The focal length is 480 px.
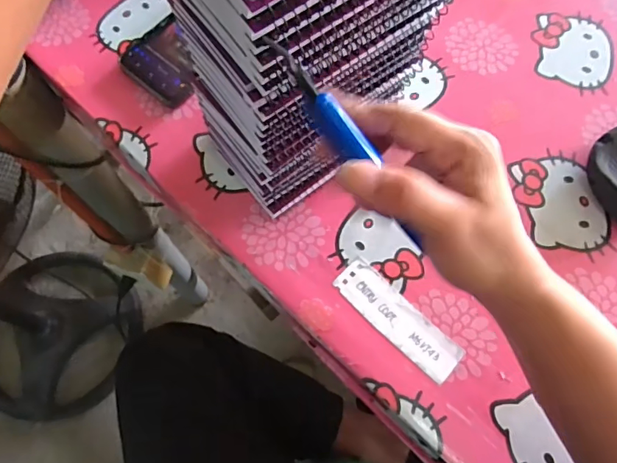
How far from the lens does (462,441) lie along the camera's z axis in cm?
33.4

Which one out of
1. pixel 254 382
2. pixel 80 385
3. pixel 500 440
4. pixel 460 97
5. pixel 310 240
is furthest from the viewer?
pixel 80 385

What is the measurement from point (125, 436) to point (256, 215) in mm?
334

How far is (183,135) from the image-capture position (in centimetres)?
42.6

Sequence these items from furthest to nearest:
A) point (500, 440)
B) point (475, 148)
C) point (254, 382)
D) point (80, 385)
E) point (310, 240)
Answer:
point (80, 385), point (254, 382), point (310, 240), point (500, 440), point (475, 148)

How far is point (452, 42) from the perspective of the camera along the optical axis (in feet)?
1.49

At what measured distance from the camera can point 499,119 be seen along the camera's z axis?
1.377 feet

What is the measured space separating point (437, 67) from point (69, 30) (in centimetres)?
35.1

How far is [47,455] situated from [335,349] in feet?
3.52

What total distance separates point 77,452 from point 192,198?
3.305 feet

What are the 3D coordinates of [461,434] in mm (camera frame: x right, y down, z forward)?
(107, 142, 336)

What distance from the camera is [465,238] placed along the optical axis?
0.21 metres

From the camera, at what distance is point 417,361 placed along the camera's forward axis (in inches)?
13.89

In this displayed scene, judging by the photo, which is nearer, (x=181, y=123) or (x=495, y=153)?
(x=495, y=153)

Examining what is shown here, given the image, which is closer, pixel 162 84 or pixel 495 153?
pixel 495 153

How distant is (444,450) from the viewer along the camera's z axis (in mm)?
332

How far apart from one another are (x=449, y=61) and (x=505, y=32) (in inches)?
2.63

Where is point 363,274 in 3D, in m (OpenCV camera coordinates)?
(0.043, 0.034, 0.377)

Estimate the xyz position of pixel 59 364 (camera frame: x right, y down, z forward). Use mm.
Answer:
(-596, 318, 1163)

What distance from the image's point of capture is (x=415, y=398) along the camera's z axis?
0.34m

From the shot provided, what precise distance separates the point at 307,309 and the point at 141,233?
48.5cm

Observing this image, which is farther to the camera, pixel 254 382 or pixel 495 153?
pixel 254 382

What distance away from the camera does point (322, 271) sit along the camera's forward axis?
1.243 ft
